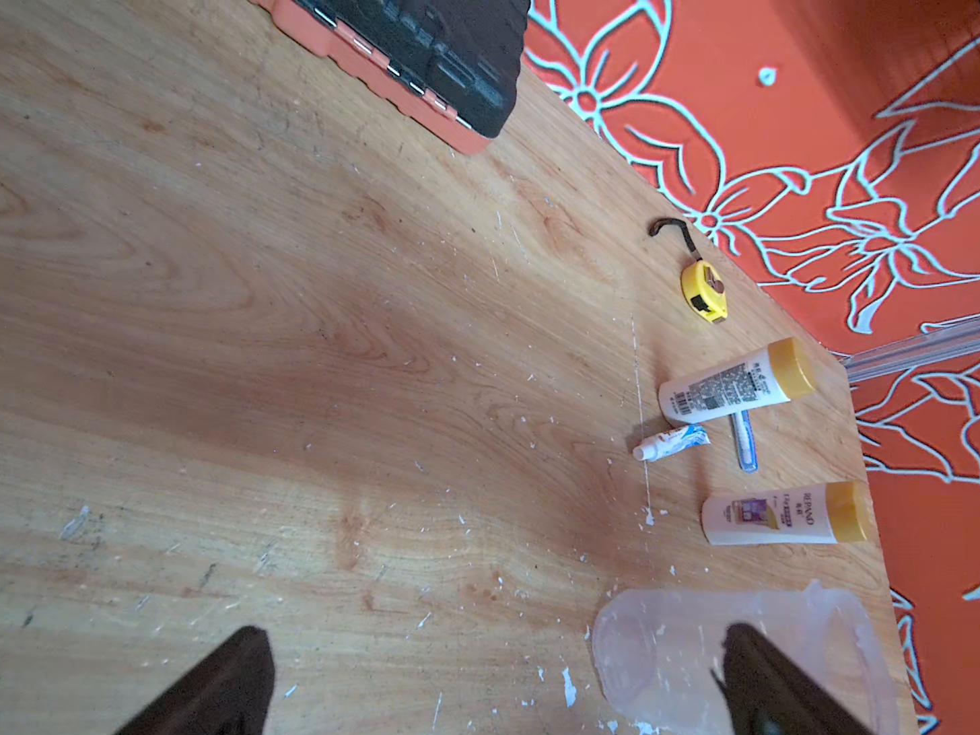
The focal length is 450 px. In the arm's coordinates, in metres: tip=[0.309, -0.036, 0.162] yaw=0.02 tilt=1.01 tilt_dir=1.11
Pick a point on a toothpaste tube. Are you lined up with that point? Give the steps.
Toothpaste tube: at (671, 443)
Going straight down, the gripper lands at: (303, 614)
Offset right in the picture ~ 0.276 m
Offset up in the picture ~ 0.115 m
Picture right, in the arm's axes = (cos(yaw), sin(yaw)) = (cos(0.02), sin(0.02)) = (1.000, 0.020)
Picture up, in the arm's axes = (-sin(yaw), cos(yaw)) = (-0.020, 1.000)
Move = offset right * picture right + offset up * picture up = 0.276 * (1.000, 0.020) + 0.115 * (-0.020, 1.000) = (0.274, 0.121) m
New position = tip + move = (0.309, -0.036) + (0.274, 0.121) = (0.583, 0.085) m
Distance to move = sqrt(0.274**2 + 0.121**2) = 0.300 m
Lined up (within 0.02 m)? 0.300 >= 0.02, so no
